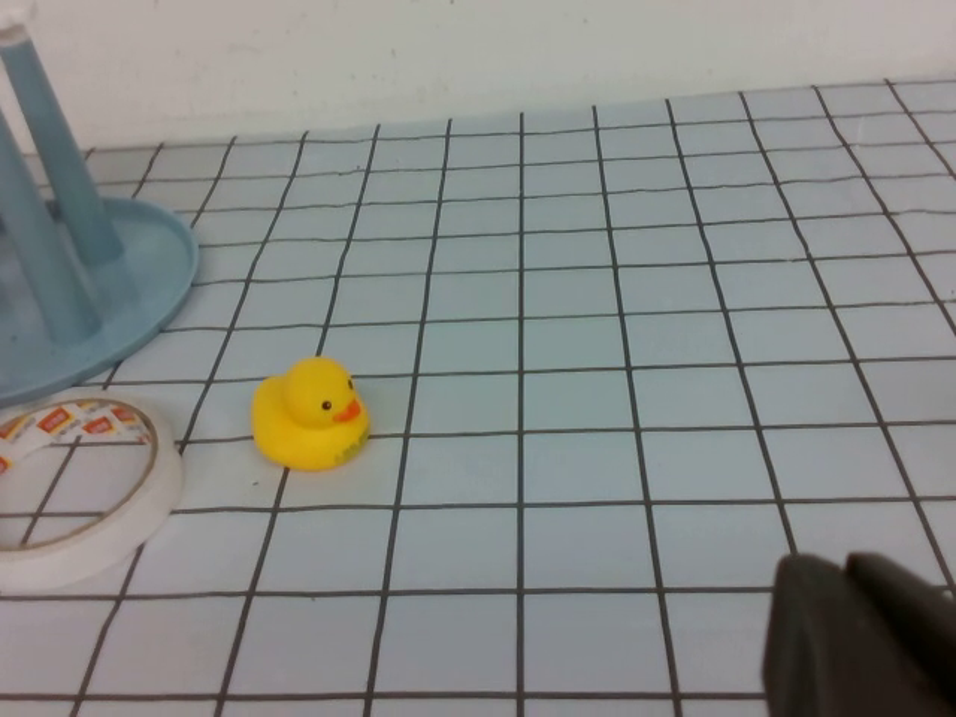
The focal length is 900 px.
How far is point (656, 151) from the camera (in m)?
0.514
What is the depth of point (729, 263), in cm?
43.0
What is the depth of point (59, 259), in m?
0.386
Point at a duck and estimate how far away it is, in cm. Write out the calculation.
Pixel: (309, 417)
Edge pixels: (256, 443), (357, 395)
Apparent size = √((357 − 256)² + (443 − 395)²) = 112 px
Physical size ≈ 4.2 cm
Depth = focal length × physical size / apparent size = 900 × 4.2 / 112 = 33.8 cm
